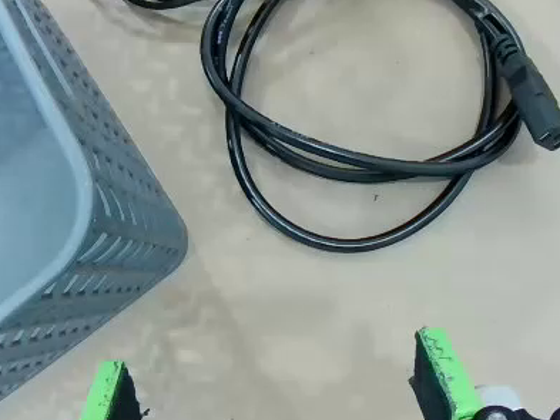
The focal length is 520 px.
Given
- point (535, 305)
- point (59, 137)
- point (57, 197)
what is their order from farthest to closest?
point (57, 197)
point (535, 305)
point (59, 137)

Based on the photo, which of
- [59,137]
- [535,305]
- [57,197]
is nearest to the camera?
[59,137]

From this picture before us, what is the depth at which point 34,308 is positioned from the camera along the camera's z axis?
0.14 meters

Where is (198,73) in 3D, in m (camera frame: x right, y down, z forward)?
(-0.043, -0.072, 0.263)

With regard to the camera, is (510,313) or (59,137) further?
(510,313)

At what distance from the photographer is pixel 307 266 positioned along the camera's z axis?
243 millimetres

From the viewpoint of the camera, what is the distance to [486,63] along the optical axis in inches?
9.36

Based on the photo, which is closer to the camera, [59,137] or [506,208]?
[59,137]

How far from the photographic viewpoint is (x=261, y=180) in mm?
251

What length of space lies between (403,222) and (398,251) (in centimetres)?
1.4

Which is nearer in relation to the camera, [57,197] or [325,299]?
[325,299]

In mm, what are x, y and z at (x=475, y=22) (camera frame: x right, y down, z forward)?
(99, -94, 237)

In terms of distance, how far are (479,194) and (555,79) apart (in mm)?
78

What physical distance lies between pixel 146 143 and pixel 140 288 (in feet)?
0.25

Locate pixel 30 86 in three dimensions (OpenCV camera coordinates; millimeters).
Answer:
(-71, -35, 133)

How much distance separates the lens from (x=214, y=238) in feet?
0.82

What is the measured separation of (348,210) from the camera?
24.4 centimetres

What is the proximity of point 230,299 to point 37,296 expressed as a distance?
0.12 meters

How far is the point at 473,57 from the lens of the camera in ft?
0.81

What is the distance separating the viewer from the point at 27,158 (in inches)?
10.45

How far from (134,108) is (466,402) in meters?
0.22

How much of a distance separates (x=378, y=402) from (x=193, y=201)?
13.3cm

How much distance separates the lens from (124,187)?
0.17m
